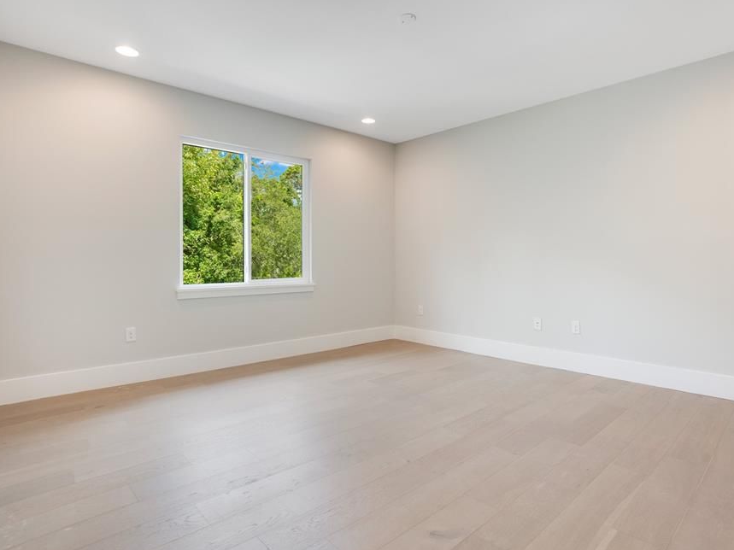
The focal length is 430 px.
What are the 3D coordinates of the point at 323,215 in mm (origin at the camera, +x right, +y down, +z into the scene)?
(-479, -664, 4852)

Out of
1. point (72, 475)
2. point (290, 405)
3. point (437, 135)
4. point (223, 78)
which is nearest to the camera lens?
point (72, 475)

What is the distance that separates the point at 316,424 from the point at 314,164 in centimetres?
300

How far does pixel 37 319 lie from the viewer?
3229 mm

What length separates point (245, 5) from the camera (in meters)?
2.54

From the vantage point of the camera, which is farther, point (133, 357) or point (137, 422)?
point (133, 357)

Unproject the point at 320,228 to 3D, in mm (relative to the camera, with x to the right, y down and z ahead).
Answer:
(-514, -517, 4818)

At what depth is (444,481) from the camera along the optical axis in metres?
1.97

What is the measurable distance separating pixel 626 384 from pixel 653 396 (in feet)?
1.00

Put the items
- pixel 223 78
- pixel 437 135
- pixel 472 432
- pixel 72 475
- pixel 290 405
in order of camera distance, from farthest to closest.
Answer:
pixel 437 135
pixel 223 78
pixel 290 405
pixel 472 432
pixel 72 475

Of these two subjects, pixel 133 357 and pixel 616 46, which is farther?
pixel 133 357

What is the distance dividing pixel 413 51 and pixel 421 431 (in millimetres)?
2549

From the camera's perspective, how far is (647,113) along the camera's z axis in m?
3.38

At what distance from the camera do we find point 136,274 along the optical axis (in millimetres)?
3636

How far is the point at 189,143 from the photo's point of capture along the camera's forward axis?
3.98 m

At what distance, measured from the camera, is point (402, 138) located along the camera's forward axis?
17.4 ft

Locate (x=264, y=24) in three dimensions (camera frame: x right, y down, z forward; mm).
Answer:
(-636, -1569, 2734)

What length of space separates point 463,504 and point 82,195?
3.40 m

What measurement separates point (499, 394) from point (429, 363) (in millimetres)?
1072

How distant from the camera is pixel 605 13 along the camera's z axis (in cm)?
248

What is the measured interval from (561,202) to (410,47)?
2.02 meters

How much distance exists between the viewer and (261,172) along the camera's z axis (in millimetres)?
4484

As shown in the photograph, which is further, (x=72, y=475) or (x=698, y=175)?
(x=698, y=175)
